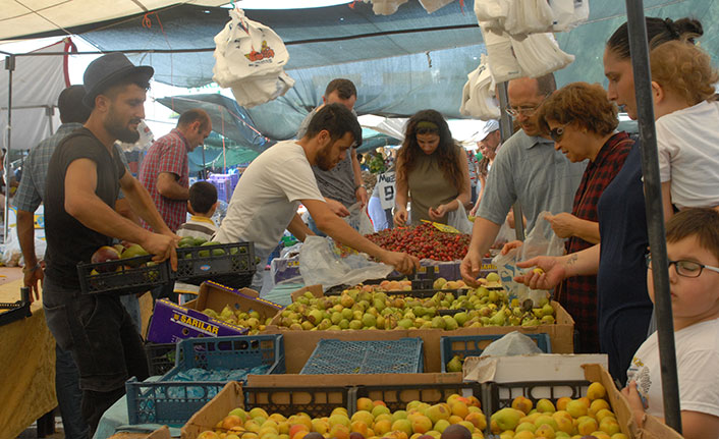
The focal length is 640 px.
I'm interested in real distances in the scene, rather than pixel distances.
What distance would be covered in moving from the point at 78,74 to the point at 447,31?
5015mm

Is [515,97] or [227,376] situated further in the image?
[515,97]

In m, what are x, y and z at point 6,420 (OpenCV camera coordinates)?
(-2.09, 1.19, 3.81)

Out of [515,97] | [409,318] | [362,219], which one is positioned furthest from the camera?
[362,219]

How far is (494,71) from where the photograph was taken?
325 centimetres

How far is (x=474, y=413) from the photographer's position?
1.68m

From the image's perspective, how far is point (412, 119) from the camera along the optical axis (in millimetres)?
5371

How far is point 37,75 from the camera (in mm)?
9141

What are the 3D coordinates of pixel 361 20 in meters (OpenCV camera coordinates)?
(0.02, -2.06, 6.66)

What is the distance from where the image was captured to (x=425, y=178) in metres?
5.46

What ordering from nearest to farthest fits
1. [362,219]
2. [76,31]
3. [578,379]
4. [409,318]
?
[578,379] → [409,318] → [362,219] → [76,31]

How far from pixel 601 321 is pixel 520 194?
1.36 m

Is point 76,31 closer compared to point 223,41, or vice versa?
point 223,41

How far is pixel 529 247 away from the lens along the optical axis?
2.76 metres

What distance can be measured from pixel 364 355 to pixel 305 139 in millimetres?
1662

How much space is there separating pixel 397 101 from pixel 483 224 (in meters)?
6.63

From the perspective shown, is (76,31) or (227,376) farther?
(76,31)

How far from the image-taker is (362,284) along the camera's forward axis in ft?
12.7

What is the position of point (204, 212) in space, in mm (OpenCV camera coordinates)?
(-1307, -60, 5414)

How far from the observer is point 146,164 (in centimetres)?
549

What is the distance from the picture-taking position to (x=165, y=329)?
2721 mm

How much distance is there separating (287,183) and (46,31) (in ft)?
15.1

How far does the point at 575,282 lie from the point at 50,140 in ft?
9.81
